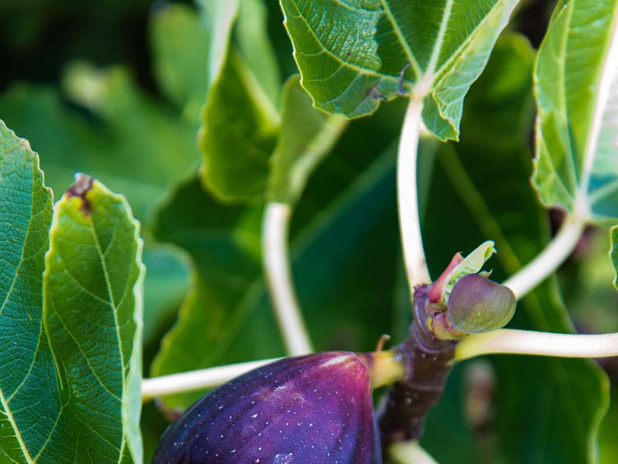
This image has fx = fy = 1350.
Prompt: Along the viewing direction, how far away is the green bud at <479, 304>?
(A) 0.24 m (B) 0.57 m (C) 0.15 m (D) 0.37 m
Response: (A)

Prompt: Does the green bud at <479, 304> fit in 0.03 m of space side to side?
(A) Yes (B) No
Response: (A)

